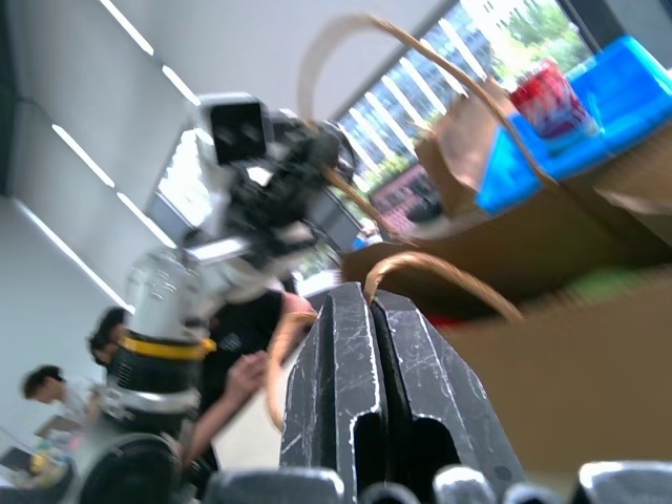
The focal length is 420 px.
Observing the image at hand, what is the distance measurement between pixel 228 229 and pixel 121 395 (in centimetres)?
13.7

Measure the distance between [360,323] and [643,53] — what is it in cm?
58.6

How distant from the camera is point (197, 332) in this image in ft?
1.000

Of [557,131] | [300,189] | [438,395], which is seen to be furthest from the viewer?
[557,131]

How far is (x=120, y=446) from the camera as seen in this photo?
27.0 cm

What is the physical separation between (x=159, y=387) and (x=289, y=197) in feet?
0.543

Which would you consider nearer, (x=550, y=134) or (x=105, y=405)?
(x=105, y=405)

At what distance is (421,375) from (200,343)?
0.268 metres

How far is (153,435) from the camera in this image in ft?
0.940

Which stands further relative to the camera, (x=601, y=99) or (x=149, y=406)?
(x=601, y=99)

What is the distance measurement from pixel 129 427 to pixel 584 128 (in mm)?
525

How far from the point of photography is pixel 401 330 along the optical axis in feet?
0.244

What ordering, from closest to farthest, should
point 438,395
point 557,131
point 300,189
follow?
point 438,395
point 300,189
point 557,131

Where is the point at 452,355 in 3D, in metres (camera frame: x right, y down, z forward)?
(0.021, 0.018, 0.071)

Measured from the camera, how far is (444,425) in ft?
0.189

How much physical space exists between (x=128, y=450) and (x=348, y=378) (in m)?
0.272

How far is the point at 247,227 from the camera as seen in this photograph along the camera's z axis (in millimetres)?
260

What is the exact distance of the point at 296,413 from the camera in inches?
2.47

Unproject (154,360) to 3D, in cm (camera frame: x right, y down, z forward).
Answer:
(-12.3, 7.6, 29.0)

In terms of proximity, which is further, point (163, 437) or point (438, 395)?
point (163, 437)

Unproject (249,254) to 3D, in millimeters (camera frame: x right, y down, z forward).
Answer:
(-52, 1, 266)

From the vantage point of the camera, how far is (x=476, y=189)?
0.635m

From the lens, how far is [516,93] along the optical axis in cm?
47.2
